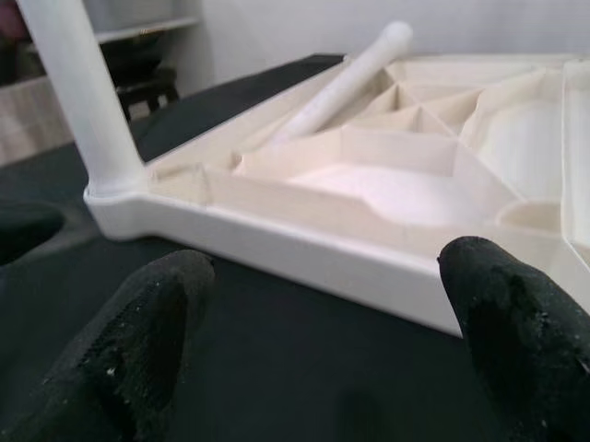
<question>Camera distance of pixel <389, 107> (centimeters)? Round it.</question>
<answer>36</answer>
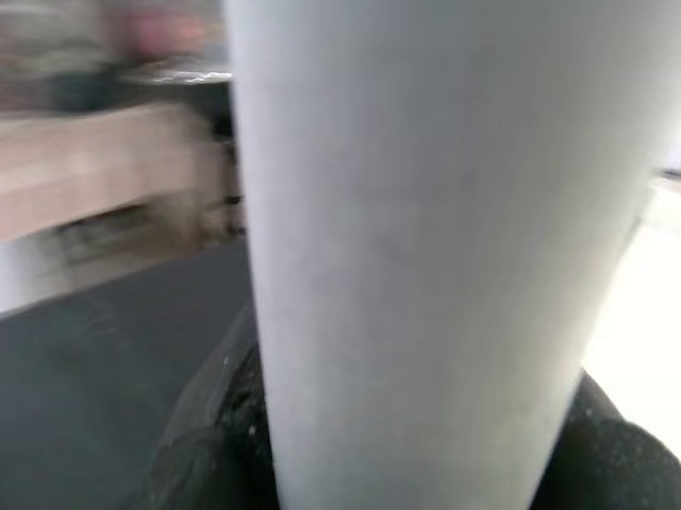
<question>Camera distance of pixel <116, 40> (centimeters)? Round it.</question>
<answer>85</answer>
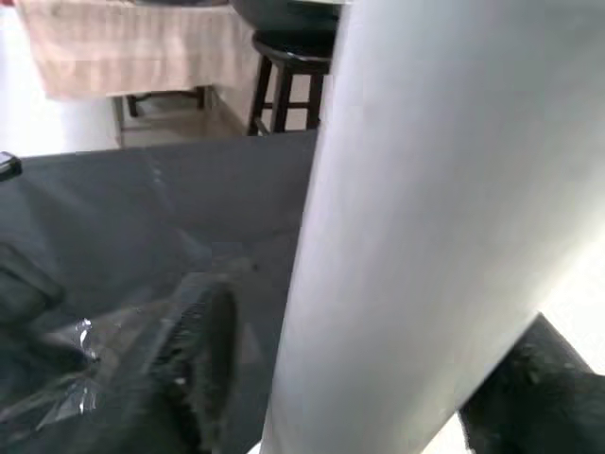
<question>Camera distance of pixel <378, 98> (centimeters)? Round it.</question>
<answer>4</answer>
